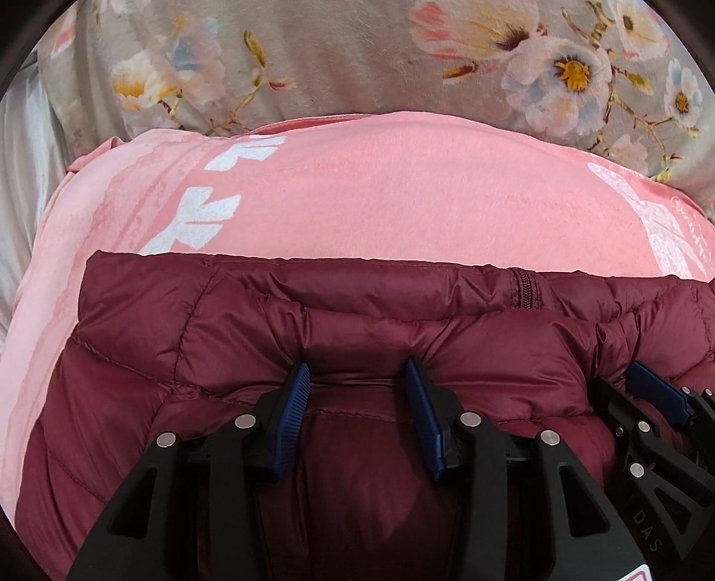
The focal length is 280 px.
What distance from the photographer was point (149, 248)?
21.9cm

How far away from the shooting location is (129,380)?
9.8cm

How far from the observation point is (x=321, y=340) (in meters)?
0.12

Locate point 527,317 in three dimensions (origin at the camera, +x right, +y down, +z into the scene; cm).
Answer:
(7.9, 0.9, 11.2)

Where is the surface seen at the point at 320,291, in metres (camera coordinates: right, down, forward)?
(-0.018, -0.004, 0.130)

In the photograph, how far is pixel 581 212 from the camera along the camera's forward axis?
21.2cm

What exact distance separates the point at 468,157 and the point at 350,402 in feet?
0.93

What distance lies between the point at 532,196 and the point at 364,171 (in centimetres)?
17.7

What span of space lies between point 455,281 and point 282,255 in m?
0.14

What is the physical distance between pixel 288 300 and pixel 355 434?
0.07 meters

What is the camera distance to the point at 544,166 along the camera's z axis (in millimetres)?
257

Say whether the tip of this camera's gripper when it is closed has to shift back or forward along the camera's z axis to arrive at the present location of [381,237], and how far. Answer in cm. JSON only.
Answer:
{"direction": "forward", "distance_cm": 8.4}

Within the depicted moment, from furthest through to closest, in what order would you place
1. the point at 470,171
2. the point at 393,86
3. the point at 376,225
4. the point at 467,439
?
the point at 393,86 → the point at 470,171 → the point at 376,225 → the point at 467,439

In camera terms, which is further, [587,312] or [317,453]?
[587,312]

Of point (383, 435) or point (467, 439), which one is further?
point (383, 435)

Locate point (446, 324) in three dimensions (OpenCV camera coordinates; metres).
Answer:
(0.040, 0.011, 0.121)

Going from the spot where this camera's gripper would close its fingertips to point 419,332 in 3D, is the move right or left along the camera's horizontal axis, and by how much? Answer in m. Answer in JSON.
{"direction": "right", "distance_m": 0.027}

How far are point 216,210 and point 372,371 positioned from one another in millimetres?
237

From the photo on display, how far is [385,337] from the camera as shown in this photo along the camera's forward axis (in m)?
0.12

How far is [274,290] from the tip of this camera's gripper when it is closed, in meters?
0.06

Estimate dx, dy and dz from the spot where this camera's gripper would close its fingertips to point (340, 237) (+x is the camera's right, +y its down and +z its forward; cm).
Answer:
(-1.4, -8.5, 8.8)

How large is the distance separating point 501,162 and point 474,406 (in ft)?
0.92

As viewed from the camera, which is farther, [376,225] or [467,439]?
[376,225]

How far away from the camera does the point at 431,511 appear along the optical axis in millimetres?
68

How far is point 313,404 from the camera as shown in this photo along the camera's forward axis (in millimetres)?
115

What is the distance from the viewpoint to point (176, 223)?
24.1cm

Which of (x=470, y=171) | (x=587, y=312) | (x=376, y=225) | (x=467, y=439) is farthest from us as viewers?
(x=470, y=171)
